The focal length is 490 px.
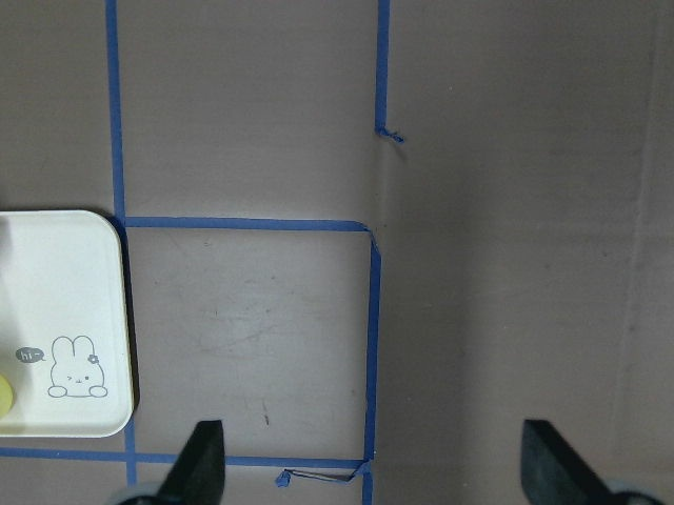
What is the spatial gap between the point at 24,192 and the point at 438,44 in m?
0.403

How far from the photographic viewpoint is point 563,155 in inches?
17.34

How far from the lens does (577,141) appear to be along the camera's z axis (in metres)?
0.438

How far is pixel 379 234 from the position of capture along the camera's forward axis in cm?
45.5

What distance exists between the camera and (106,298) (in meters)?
0.468

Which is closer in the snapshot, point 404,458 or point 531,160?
point 531,160

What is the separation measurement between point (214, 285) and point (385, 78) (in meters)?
0.248

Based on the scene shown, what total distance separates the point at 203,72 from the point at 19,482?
457 mm

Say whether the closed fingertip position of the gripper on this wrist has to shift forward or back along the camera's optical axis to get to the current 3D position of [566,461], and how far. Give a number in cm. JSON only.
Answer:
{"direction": "back", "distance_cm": 4.0}

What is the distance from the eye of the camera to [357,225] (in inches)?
17.88

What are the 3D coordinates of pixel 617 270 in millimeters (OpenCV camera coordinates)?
(260, 15, 456)

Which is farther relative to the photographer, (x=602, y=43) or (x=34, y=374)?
(x=34, y=374)

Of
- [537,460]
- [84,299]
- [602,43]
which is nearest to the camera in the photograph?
[537,460]

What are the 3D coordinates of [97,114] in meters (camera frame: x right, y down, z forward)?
(-0.220, -0.128, 0.444)

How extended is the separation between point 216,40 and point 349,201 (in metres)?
0.184

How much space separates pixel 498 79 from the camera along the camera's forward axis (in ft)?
1.416

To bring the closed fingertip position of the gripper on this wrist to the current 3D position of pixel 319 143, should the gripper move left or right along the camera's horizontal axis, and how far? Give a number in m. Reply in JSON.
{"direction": "left", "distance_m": 0.031}

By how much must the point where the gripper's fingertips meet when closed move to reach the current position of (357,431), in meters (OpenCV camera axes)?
(0.005, 0.119, 0.326)

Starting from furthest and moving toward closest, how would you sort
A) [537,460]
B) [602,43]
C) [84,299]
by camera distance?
[84,299]
[602,43]
[537,460]

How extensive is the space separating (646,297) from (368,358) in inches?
10.57

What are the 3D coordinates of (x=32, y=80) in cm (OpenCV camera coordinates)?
(-27.8, -15.8, 44.0)

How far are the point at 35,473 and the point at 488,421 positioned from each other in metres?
0.465

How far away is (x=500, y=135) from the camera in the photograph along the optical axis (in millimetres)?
439

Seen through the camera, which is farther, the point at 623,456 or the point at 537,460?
the point at 623,456

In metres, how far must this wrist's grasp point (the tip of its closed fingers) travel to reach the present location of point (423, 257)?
0.309

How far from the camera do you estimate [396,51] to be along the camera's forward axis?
1.411ft

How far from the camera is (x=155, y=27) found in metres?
0.432
